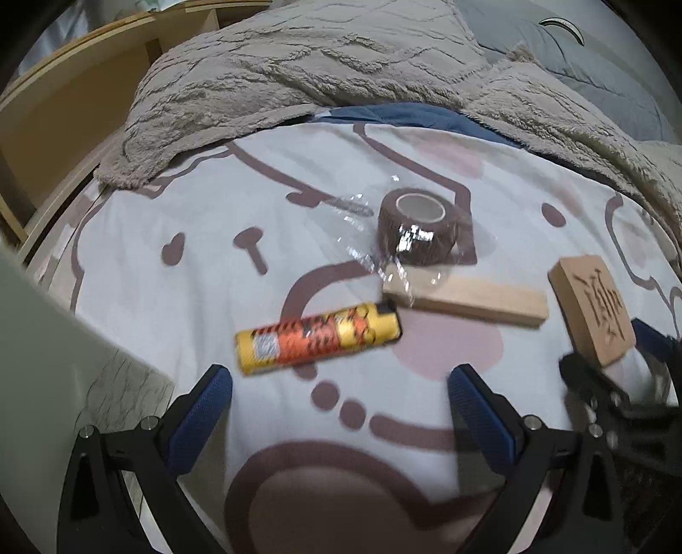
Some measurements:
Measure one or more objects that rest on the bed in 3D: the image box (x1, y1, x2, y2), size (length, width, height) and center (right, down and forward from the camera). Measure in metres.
brown tape roll: [378, 188, 457, 266], [0.047, 0.044, 0.022], [0.043, -0.028, 0.146] m

